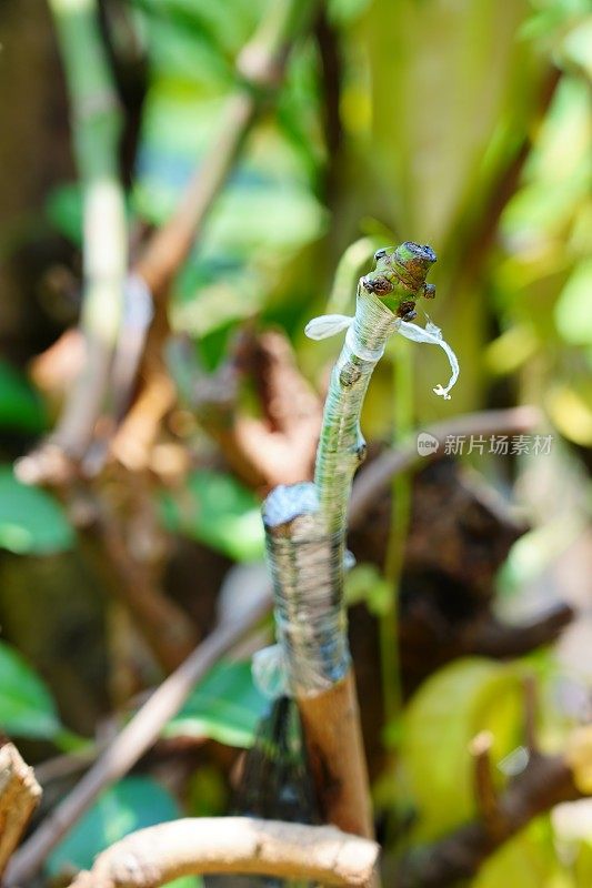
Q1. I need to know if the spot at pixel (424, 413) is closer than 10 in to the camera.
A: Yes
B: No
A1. B

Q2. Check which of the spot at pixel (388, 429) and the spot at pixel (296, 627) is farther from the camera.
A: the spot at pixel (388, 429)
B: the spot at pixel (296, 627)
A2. A

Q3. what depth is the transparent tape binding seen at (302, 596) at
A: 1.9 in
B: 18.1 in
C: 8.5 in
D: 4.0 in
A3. B

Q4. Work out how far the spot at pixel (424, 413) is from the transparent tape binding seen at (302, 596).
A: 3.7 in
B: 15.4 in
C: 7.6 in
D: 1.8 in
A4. C

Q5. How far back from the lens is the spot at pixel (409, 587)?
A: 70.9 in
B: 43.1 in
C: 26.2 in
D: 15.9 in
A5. C

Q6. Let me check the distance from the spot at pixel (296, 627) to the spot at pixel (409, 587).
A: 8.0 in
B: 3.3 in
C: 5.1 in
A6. A

